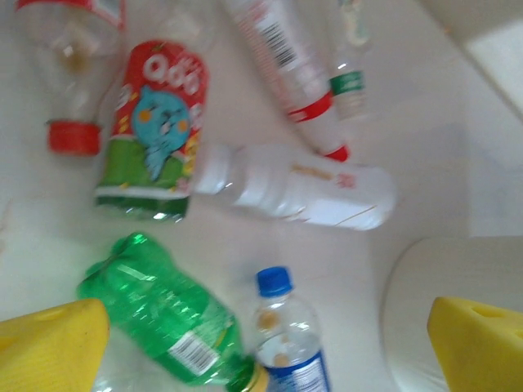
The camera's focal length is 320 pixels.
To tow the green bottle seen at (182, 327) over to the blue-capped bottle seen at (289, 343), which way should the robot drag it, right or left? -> Right
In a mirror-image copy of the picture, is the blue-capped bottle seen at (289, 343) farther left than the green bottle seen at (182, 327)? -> Yes
